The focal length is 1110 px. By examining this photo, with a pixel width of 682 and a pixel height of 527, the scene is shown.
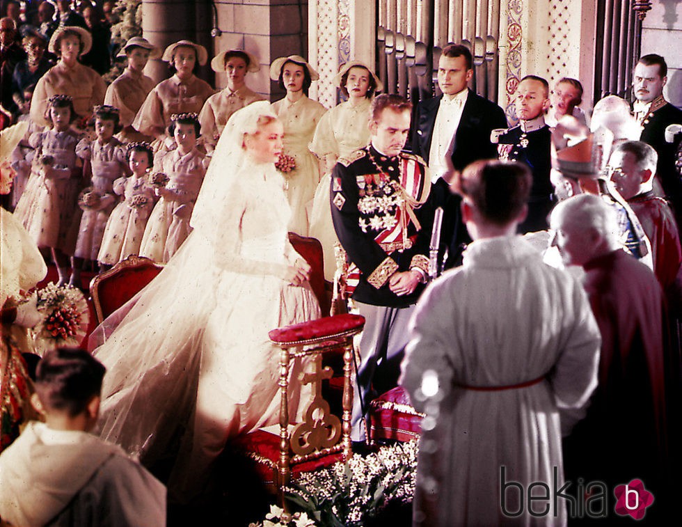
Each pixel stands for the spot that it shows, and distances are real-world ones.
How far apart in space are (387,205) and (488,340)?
114 centimetres

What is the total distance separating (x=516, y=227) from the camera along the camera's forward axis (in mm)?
3111

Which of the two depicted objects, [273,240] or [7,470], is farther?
[273,240]

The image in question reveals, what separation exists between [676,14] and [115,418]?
9.16 ft

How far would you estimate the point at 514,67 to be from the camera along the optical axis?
502cm

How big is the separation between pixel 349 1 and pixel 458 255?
1881 millimetres

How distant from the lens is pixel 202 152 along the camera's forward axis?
5.86 metres

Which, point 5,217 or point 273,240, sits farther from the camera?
point 273,240

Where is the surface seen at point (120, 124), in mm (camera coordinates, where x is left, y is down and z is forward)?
(1292, -814, 6469)

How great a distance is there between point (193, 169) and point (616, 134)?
2.40 metres

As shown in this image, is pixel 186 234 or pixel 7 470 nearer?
pixel 7 470

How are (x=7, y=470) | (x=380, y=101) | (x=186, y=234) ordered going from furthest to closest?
(x=186, y=234) → (x=380, y=101) → (x=7, y=470)

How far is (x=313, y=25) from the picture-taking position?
578 cm

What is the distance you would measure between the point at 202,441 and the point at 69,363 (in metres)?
1.47

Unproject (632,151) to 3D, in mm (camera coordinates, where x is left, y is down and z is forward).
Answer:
(-1028, -395, 3896)

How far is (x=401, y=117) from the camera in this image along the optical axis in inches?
157

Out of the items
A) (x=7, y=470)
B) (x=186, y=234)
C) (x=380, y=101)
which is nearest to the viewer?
(x=7, y=470)

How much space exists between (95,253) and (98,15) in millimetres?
2122

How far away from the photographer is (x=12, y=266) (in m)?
3.37

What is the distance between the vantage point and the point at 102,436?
4094 mm

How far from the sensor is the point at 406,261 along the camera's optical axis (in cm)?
414

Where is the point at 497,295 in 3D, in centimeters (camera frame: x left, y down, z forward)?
(-43, 9, 308)

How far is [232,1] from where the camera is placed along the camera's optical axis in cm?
683
